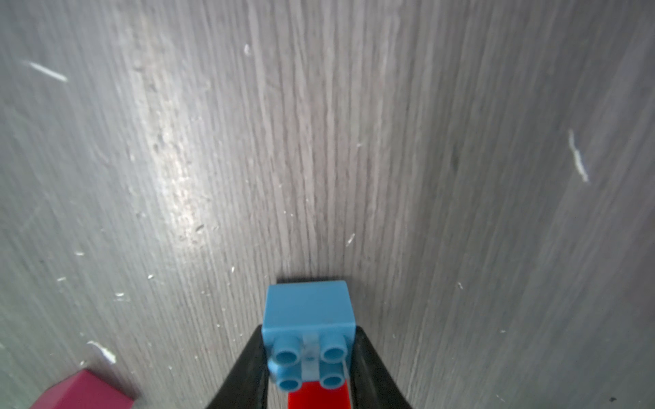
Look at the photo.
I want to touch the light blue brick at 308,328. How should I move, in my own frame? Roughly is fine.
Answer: left: 0 centimetres, up: 2 centimetres, back: 1 centimetre
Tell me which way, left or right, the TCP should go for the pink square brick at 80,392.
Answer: left
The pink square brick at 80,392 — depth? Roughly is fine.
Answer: 11 centimetres
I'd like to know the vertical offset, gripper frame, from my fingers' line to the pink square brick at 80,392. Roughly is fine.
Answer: down: 3 centimetres
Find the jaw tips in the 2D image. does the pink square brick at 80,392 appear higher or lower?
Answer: lower
